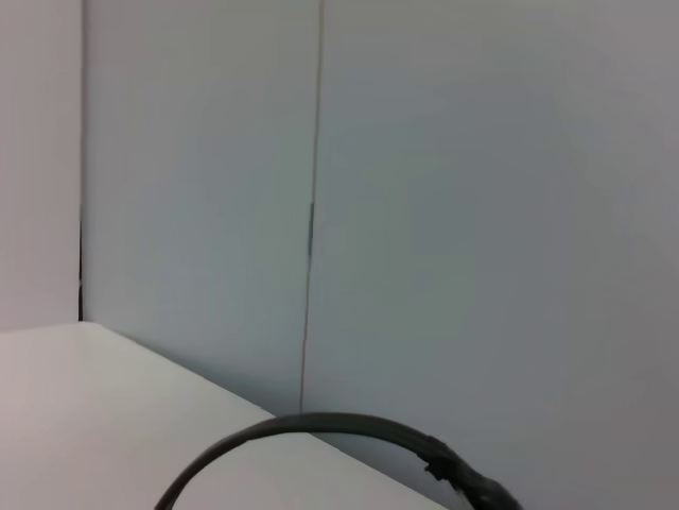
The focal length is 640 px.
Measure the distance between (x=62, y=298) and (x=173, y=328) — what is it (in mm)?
194

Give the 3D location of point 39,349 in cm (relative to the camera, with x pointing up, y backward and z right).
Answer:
(-10.4, -72.9, -34.5)

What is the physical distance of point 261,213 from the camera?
0.612m

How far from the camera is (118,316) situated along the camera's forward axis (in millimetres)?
802

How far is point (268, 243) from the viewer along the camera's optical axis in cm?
60.9

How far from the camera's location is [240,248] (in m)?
0.637

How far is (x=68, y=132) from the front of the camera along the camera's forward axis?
2.578ft

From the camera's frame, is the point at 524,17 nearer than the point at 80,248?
Yes

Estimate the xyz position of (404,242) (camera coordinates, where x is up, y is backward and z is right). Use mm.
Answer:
(11, -500, 45)

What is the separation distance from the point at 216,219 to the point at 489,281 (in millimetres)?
316

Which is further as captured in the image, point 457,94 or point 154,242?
point 154,242

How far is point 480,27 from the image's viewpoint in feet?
1.424

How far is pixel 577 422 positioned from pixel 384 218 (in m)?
0.205

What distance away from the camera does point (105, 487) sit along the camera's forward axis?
18.03 inches

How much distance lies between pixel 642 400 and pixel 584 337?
0.048 m

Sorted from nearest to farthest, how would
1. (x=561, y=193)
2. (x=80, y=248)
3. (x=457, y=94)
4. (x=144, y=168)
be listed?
(x=561, y=193), (x=457, y=94), (x=144, y=168), (x=80, y=248)

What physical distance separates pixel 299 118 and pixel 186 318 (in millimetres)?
274

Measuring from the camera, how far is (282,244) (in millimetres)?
597

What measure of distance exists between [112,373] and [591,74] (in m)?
0.537

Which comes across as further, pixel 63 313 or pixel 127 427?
pixel 63 313

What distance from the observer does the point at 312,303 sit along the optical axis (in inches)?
22.73

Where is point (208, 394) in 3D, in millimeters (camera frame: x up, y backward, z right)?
(-137, -640, -137)

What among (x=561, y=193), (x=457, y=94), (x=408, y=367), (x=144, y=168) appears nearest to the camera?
(x=561, y=193)
